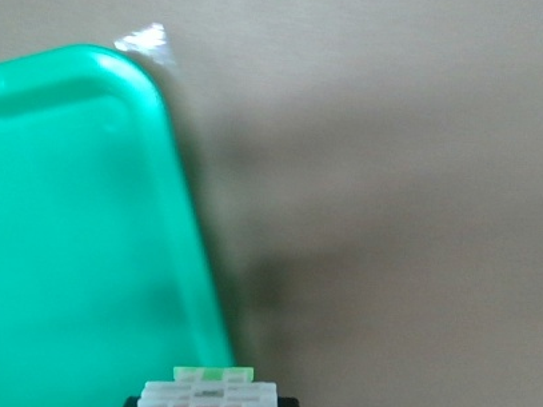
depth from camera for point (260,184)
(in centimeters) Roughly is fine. 28 cm
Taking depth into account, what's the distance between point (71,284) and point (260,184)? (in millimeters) 125 mm
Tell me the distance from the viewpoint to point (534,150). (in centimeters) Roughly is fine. 27 cm
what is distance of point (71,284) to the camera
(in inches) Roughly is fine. 11 in
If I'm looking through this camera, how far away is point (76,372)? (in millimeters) 307 mm
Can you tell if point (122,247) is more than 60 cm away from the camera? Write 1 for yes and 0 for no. 0
